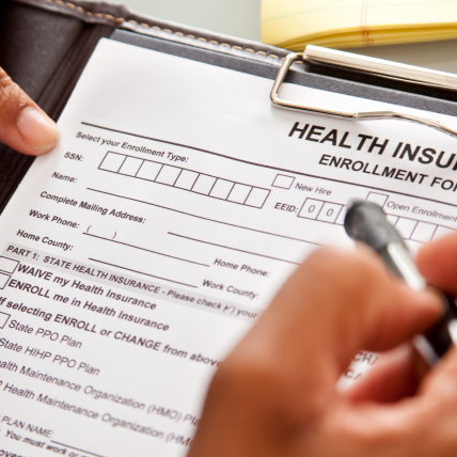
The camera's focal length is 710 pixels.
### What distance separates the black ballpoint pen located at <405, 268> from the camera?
24.1 cm

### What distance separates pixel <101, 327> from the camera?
31.5 cm

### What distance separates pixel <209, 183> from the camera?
34.1 cm

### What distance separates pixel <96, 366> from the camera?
30.6 cm

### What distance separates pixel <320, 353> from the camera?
20.4 cm

